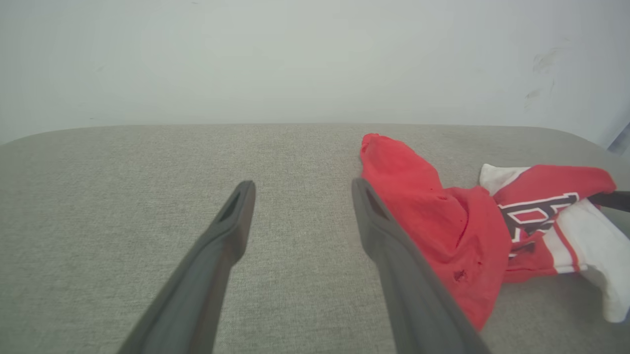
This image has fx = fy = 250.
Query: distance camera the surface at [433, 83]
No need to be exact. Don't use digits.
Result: fifty-nine centimetres
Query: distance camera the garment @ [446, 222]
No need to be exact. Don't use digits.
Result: seventeen centimetres
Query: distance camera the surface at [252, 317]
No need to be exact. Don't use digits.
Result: sixteen centimetres
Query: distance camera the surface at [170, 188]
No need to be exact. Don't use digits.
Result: twenty-five centimetres
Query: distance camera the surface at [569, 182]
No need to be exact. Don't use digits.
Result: eighteen centimetres
